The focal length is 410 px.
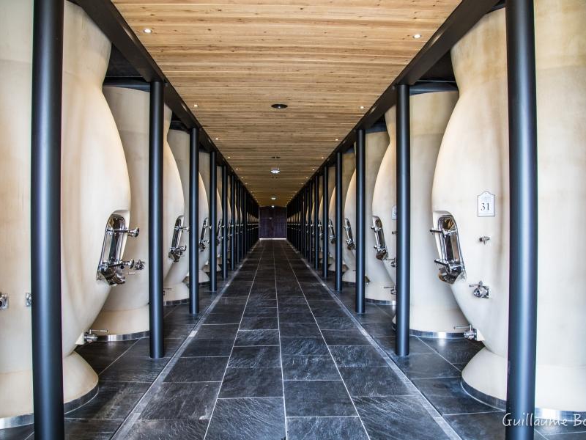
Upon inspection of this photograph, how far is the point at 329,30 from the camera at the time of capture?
10.4ft

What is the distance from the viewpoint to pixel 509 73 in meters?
2.12

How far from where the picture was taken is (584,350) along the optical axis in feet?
8.47

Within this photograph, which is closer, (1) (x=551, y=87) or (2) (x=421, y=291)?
(1) (x=551, y=87)

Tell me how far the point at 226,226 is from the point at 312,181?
396 cm

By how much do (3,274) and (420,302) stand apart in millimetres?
3921

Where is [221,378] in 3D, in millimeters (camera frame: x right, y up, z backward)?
(-584, -1290, -3347)

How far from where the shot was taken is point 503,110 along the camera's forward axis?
2.78m

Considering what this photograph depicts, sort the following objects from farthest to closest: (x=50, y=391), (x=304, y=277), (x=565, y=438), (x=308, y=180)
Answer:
1. (x=308, y=180)
2. (x=304, y=277)
3. (x=565, y=438)
4. (x=50, y=391)

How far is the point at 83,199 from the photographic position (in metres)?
2.75

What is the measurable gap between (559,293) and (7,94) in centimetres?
357

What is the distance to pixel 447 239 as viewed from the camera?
3.19 meters

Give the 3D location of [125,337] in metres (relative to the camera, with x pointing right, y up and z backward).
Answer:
(-1.81, -1.27, -4.43)

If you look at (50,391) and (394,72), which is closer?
(50,391)

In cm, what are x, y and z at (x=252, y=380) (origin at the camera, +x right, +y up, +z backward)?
(-32, -129, -327)

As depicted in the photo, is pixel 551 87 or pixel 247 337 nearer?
pixel 551 87

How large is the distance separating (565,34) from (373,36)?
1.32 metres

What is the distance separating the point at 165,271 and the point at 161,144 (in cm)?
193

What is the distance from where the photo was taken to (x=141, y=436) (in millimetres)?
2396

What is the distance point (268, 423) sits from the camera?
2.56 metres

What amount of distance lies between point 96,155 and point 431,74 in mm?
3315

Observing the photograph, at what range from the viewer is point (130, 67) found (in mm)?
4001

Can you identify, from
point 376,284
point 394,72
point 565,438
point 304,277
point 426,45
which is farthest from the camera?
point 304,277
